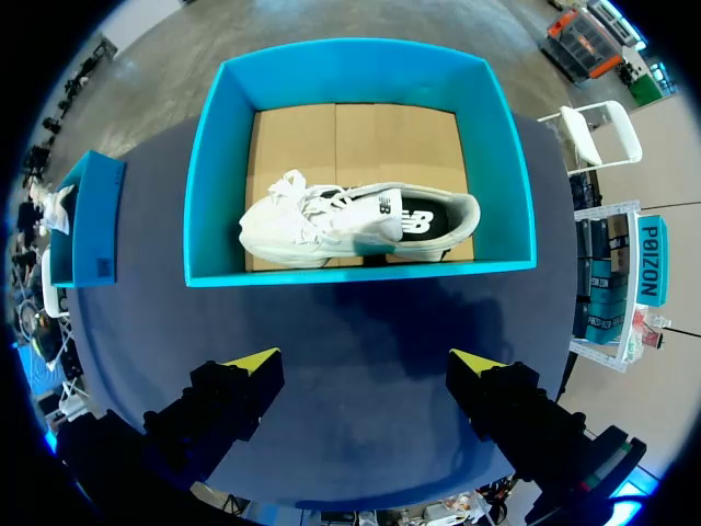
Please tell me the depth of the spot at (452, 279) as seen from the camera.
(A) 34 cm (B) 18 cm
(A) 34 cm
Distance, the spot at (527, 109) to the spot at (390, 166)?
(A) 62 cm (B) 93 cm (C) 41 cm
(C) 41 cm
Does the spot at (390, 166) appear deeper in the image than the spot at (358, 230)?
(A) Yes (B) No
(A) Yes
How much distance separates the camera from the spot at (382, 272)?
(A) 4 cm (B) 2 cm (C) 9 cm (D) 19 cm
(D) 19 cm
How far is the spot at (382, 272) away from the spot at (214, 290)?
(A) 47 cm (B) 29 cm
(B) 29 cm
The spot at (358, 230) and the spot at (452, 279): distance?
(A) 19 cm (B) 38 cm
(A) 19 cm
